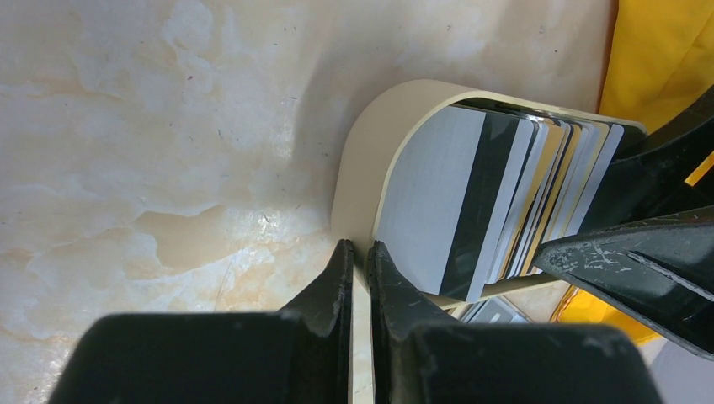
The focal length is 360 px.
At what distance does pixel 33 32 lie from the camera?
100 millimetres

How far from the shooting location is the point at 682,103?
21.0 cm

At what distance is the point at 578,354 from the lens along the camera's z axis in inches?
1.23

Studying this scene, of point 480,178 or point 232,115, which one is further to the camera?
point 480,178

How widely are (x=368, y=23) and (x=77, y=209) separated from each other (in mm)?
126

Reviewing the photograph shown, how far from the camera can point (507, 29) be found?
0.18 meters

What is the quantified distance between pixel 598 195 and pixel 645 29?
9.5cm

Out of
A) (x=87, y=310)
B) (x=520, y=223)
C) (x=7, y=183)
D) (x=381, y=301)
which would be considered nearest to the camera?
(x=381, y=301)

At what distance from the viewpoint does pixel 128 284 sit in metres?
0.14

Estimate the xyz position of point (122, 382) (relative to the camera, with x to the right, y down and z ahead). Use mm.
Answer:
(-20, 15, 30)

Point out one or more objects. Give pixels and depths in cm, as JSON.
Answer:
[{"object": "card holder", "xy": [362, 160], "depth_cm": 13.9}]

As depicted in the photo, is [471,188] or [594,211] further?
[594,211]

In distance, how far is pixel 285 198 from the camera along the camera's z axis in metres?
0.16

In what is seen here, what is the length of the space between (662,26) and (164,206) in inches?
10.15

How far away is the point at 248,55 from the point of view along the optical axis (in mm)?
129

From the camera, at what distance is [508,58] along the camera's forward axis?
186mm

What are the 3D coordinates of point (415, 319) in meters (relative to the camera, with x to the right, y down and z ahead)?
(0.011, 0.024, 0.075)

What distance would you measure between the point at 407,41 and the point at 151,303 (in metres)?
0.15
